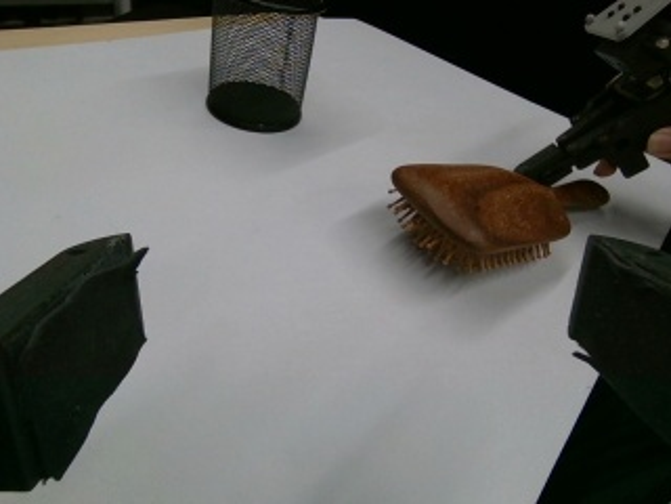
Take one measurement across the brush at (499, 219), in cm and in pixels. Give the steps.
True size ≈ 6.5 cm
Endpoints: (499, 169), (499, 265)
Size in pixels = 265 − 169 = 96 px
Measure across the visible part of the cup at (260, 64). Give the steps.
True size ≈ 7.5 cm
Endpoints: (211, 61), (307, 67)
Size in pixels = √((307 − 211)² + (67 − 61)²) = 96 px
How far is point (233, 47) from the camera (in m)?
0.336
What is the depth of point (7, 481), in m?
0.062
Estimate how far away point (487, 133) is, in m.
0.480
